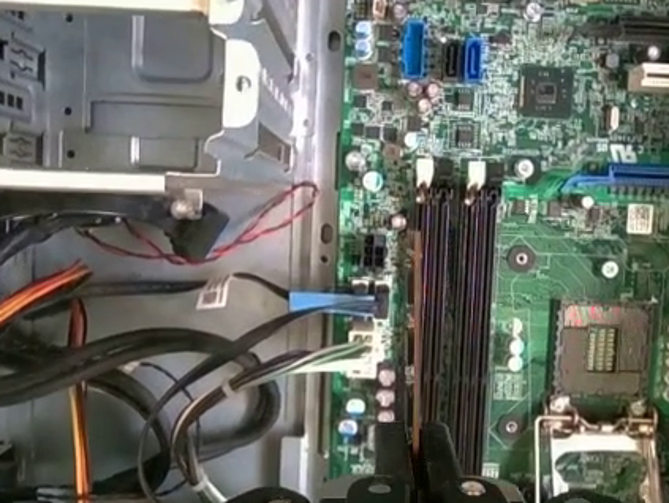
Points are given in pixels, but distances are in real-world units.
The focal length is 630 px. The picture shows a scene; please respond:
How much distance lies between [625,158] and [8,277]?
0.276 m

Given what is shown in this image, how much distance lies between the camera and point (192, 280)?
0.285 metres

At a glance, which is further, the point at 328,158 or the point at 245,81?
the point at 328,158

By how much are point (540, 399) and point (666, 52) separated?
0.518ft

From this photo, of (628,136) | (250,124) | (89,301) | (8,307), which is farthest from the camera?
(89,301)

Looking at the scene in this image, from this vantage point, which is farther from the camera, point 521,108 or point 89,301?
point 89,301

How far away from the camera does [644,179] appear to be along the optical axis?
25.3 cm

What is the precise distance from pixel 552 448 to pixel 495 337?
0.053 m

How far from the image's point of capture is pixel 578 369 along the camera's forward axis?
0.267 m

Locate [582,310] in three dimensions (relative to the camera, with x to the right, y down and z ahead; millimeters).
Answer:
(108, 26, 267)

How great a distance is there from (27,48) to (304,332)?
16.8 centimetres

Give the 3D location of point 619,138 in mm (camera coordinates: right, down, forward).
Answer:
(122, -49, 261)

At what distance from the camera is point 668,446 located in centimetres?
27.1

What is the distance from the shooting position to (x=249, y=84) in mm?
126

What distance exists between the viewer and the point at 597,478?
0.899ft

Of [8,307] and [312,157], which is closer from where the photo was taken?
[8,307]

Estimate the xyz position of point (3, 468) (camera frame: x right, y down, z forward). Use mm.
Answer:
(-141, 93, 273)

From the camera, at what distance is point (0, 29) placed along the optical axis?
0.244 meters

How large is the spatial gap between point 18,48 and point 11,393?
144mm

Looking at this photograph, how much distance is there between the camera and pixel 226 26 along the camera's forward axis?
12.5 centimetres

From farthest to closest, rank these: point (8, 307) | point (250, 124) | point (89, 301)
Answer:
point (89, 301), point (8, 307), point (250, 124)

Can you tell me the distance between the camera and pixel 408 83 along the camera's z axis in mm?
254

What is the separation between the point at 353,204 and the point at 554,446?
136 mm
